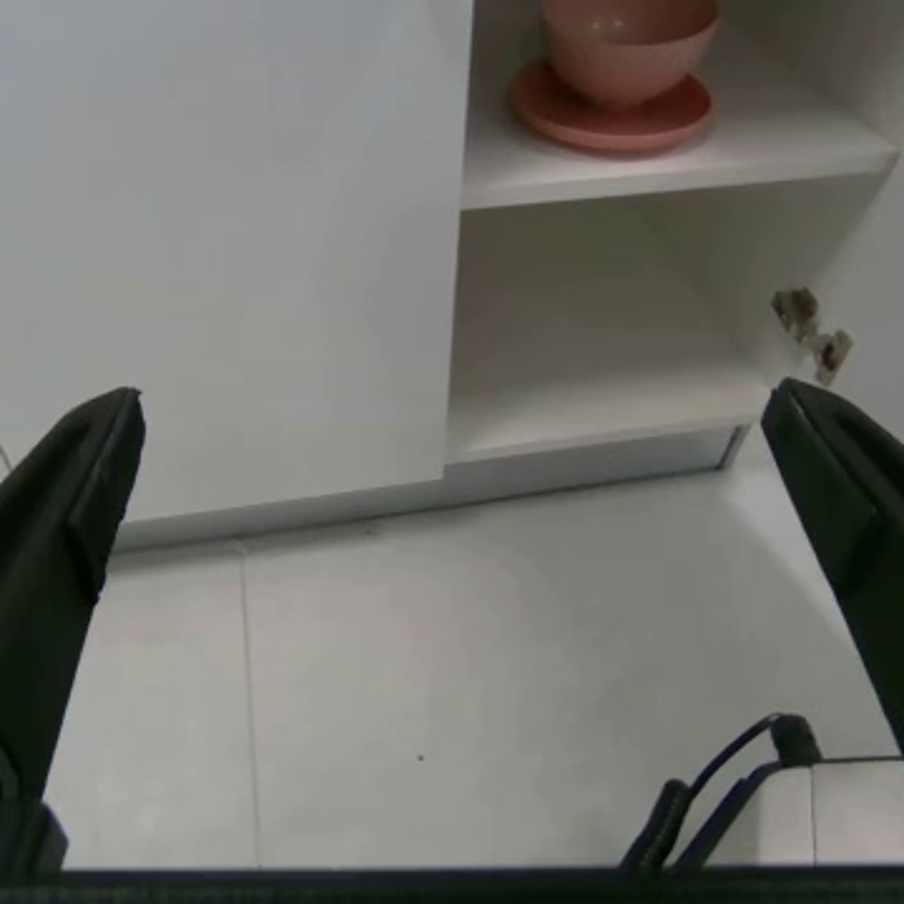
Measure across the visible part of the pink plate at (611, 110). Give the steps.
True size ≈ 16.3 cm
Endpoints: (512, 100), (709, 120)
Apparent size = √((709 − 512)² + (120 − 100)²) = 198 px
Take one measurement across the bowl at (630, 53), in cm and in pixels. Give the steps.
True size ≈ 12.0 cm
Endpoints: (551, 53), (701, 53)
Apparent size = 701 − 551 = 150 px
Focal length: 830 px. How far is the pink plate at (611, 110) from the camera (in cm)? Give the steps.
Depth = focal length × true size ÷ apparent size = 830 × 16.3 ÷ 198 = 68.3 cm
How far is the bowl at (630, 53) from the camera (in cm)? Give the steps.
Depth = focal length × true size ÷ apparent size = 830 × 12.0 ÷ 150 = 66.4 cm
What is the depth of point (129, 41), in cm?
50.2
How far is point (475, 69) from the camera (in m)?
0.78
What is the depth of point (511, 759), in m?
0.76
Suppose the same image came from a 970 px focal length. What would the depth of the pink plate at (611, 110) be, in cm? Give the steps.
Depth = focal length × true size ÷ apparent size = 970 × 16.3 ÷ 198 = 79.9 cm
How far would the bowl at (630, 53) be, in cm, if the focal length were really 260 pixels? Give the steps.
Depth = focal length × true size ÷ apparent size = 260 × 12.0 ÷ 150 = 20.8 cm
